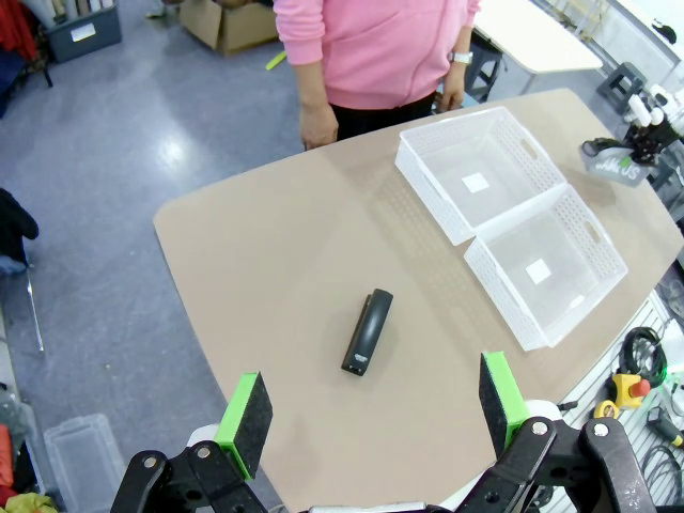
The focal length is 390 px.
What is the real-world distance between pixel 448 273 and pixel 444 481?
1.072ft

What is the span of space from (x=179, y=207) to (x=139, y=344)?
3.193 feet

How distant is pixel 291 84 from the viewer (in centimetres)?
202.1

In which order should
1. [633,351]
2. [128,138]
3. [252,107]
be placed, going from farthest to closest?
[252,107] → [128,138] → [633,351]

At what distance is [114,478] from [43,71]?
234.0cm

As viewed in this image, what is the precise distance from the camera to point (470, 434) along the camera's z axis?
1.681 feet

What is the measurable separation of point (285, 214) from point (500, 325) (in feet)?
1.291

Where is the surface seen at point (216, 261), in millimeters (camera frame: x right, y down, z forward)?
(-190, -2, 558)

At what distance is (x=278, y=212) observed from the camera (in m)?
0.611

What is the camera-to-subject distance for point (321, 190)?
643 millimetres

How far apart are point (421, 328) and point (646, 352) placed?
27.65 inches

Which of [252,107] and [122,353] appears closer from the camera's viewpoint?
[122,353]

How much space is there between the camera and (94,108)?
176.4 cm

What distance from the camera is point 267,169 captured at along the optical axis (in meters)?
0.643

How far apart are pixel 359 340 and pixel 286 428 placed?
0.153m

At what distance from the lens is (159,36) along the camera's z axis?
2.110 meters

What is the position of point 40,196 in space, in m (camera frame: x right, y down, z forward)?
(-1.498, -0.330, 1.477)

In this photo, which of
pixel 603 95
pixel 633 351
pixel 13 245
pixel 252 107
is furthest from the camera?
pixel 603 95

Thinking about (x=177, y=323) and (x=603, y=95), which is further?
(x=603, y=95)

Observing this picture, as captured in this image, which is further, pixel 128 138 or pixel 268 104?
pixel 268 104

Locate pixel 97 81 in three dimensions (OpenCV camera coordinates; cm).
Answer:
(-150.9, -111.1, 185.7)

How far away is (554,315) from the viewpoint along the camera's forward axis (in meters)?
0.622

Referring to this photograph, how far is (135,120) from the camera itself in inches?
69.58
